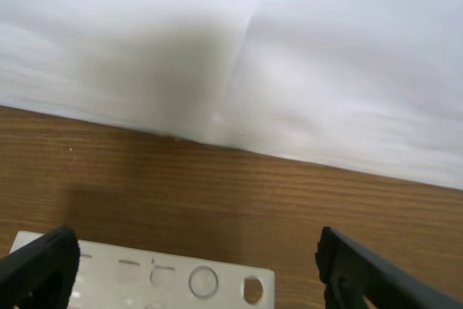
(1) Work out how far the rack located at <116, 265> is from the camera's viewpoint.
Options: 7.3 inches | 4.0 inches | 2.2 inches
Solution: 7.3 inches
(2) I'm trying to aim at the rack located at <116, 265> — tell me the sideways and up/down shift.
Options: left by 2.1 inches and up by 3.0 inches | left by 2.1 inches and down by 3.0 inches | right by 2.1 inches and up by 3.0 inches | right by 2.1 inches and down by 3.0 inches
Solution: left by 2.1 inches and down by 3.0 inches
